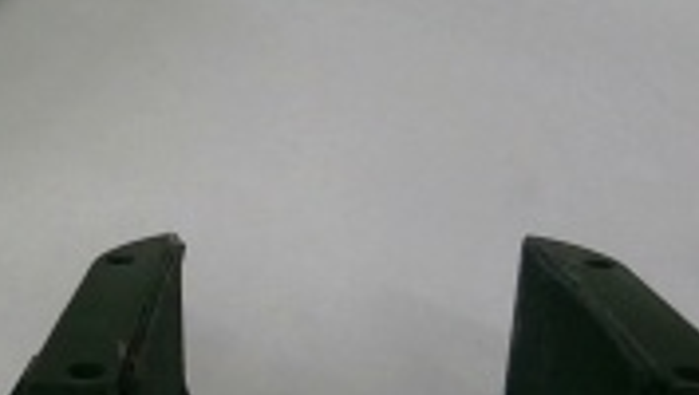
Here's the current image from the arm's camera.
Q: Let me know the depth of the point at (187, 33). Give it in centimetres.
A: Roughly 18.0 centimetres.
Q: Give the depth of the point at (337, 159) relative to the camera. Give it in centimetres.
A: That's 16.1 centimetres.
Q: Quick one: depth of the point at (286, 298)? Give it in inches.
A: Somewhere near 5.4 inches.
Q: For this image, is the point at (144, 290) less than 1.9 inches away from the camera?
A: no
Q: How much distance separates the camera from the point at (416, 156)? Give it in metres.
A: About 0.164 metres.
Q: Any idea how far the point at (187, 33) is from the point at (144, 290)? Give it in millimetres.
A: 105 millimetres
